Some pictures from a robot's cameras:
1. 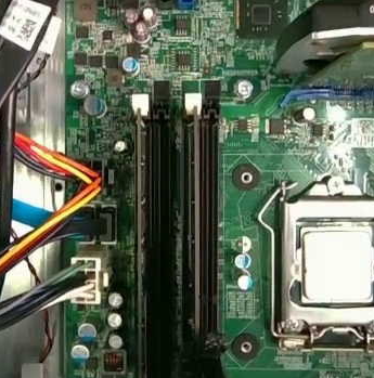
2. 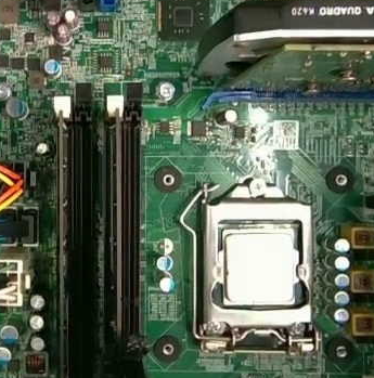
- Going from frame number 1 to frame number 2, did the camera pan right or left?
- Right
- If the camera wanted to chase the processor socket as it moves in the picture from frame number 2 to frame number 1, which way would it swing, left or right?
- Right
